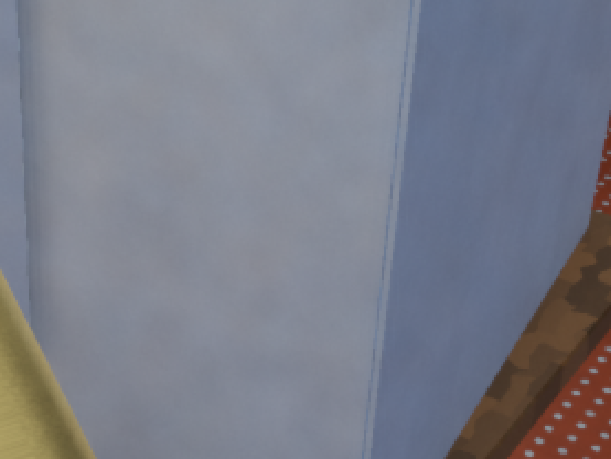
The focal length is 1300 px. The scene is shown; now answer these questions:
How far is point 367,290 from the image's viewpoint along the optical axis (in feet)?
2.236

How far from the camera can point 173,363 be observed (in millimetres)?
767

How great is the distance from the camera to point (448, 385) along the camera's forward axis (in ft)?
2.844

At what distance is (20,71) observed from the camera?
72.0 cm

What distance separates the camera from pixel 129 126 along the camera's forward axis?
2.306 ft

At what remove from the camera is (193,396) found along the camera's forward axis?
0.772 m

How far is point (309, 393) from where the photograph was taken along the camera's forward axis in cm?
73.0

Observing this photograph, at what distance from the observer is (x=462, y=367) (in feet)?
2.915
